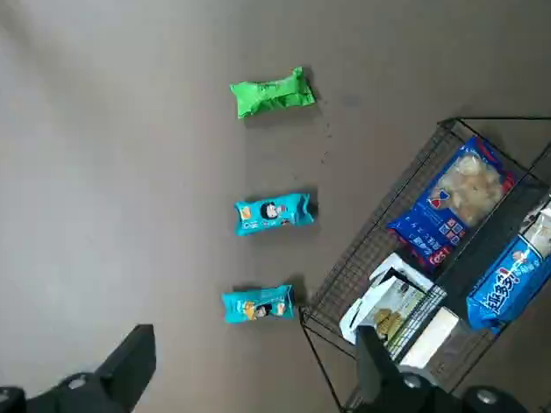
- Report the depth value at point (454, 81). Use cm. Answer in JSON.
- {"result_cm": 54.7}
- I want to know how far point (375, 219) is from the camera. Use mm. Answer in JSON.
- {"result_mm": 574}
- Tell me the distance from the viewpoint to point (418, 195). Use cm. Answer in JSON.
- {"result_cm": 56.4}
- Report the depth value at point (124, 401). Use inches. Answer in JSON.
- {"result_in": 4.4}
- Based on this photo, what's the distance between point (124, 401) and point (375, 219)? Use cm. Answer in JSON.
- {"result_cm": 51.4}
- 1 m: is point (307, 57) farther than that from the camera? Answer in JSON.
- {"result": false}
